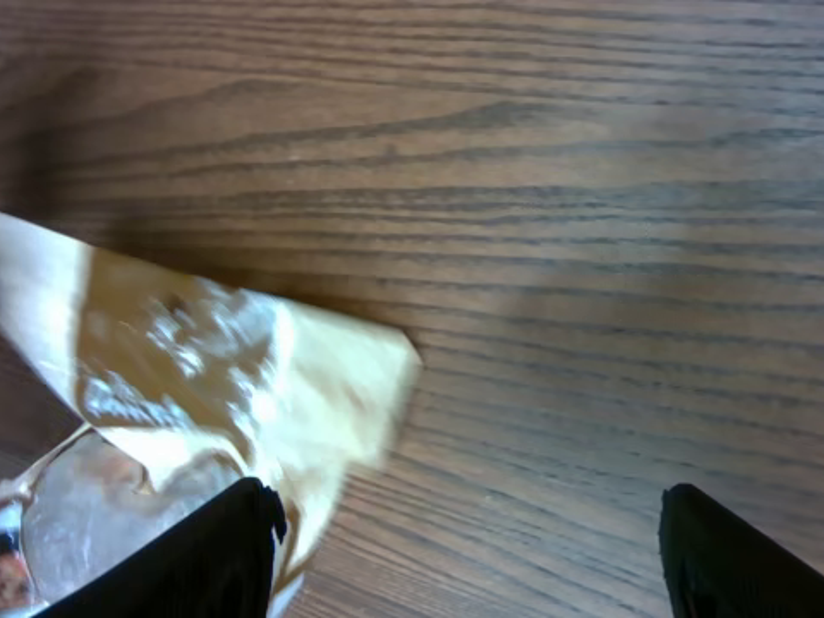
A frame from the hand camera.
lateral correction for the packet at pixel 224,383:
left
the packet at pixel 224,383 distance along gripper axis:
9.8 centimetres
